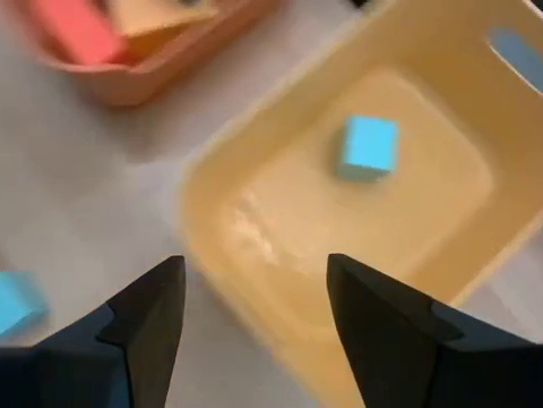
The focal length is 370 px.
Camera-to-light blue cube at (368, 160) range in inches?
8.4 inches
Camera-to-blue block at (3, 306) range in inches?
8.0 inches
Camera-to-yellow bin range in inches?
9.2 inches
Would you mind estimating how wide the light blue cube at (368, 160) is in inches?
1.2 inches
Measure the straight-line distance from the light blue cube at (368, 160) to the yellow bin at (430, 224). In inches, please.
2.6 inches
